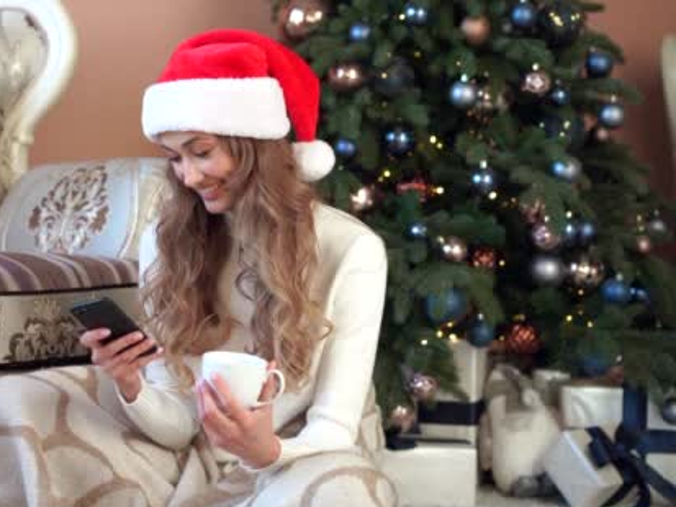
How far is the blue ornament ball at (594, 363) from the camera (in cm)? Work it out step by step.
Edge pixels: (581, 364), (612, 364)
Real span ≈ 6.1 cm
Span in the image = 612 − 581 = 31 px
Focal length ≈ 1190 px
Distance from the camera = focal length × real span ÷ span in the image = 1190 × 6.1 ÷ 31 = 234.2 cm
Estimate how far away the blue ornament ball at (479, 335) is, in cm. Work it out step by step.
Edge pixels: (466, 334), (494, 334)
Real span ≈ 5.5 cm
Span in the image = 494 − 466 = 28 px
Distance from the camera = focal length × real span ÷ span in the image = 1190 × 5.5 ÷ 28 = 233.8 cm
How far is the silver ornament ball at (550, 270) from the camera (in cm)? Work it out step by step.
Edge pixels: (530, 270), (565, 270)
Real span ≈ 7.0 cm
Span in the image = 565 − 530 = 35 px
Distance from the camera = focal length × real span ÷ span in the image = 1190 × 7.0 ÷ 35 = 238.0 cm
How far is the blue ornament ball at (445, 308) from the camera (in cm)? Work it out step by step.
Edge pixels: (424, 305), (466, 305)
Real span ≈ 7.8 cm
Span in the image = 466 − 424 = 42 px
Distance from the camera = focal length × real span ÷ span in the image = 1190 × 7.8 ÷ 42 = 221.0 cm
